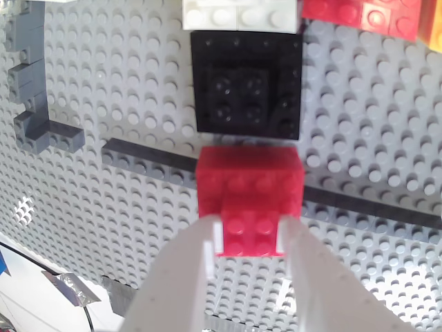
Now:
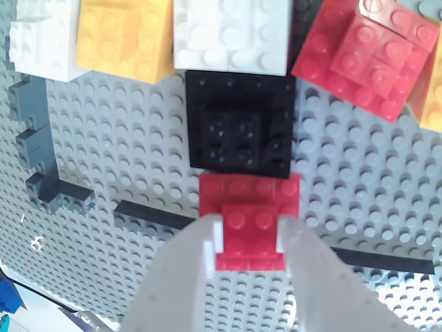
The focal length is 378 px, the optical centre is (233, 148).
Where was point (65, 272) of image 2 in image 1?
[49, 227]
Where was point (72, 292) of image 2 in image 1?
[55, 251]
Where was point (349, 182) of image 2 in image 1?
[354, 116]
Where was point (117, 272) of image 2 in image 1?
[102, 225]
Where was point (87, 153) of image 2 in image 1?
[79, 87]
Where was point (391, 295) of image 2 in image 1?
[396, 256]
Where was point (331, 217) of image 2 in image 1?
[335, 156]
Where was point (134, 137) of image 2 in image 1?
[129, 67]
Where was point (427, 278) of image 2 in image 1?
[436, 233]
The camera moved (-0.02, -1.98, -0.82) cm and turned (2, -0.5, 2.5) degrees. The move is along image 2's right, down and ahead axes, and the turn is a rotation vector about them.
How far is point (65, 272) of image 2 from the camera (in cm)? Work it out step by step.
Same point in image 1: (49, 227)
Lens distortion: too large to triangulate
Depth ≈ 21.0 cm
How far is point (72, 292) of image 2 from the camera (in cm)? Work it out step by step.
Same point in image 1: (55, 251)
Lens distortion: too large to triangulate
Depth ≈ 21.9 cm
